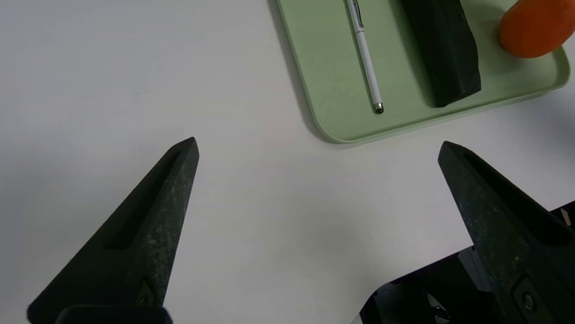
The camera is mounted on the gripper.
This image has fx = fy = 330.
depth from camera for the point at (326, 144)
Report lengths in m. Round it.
~0.33 m

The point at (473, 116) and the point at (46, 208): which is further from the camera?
The point at (473, 116)

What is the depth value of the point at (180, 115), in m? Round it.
~0.29 m

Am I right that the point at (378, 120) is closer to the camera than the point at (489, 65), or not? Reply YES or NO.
YES

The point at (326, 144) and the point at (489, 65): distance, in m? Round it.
~0.25 m

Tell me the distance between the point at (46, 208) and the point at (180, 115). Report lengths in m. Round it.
~0.13 m

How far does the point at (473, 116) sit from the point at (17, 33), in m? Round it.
~0.46 m

